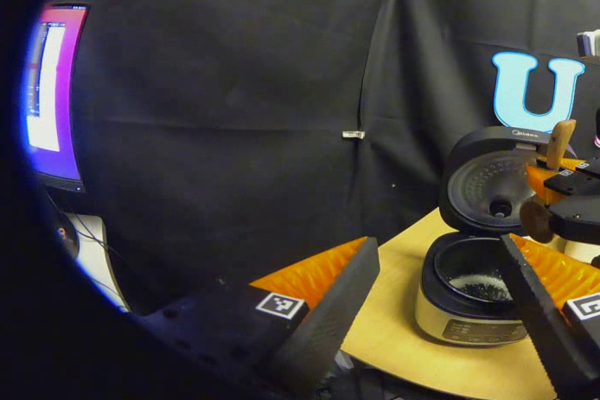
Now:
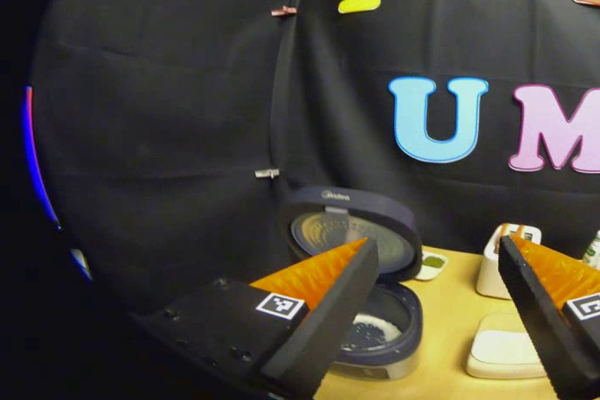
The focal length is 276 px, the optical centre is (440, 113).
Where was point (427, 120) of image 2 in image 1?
[526, 94]
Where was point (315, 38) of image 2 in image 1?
[416, 8]
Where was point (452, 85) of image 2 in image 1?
[552, 64]
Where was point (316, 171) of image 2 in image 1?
[405, 135]
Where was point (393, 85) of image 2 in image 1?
[497, 58]
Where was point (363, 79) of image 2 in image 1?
[465, 50]
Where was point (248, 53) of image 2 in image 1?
[350, 14]
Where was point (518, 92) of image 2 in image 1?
out of view
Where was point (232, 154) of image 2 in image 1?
[321, 112]
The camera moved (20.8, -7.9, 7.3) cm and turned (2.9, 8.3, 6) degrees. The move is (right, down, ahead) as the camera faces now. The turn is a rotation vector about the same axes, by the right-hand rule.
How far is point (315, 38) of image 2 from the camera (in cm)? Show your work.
Match in image 1: (416, 8)
Lens distortion: too large to triangulate
Estimated depth ≈ 102.1 cm
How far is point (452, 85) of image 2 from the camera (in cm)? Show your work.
Match in image 1: (552, 64)
Lens distortion: too large to triangulate
Estimated depth ≈ 91.2 cm
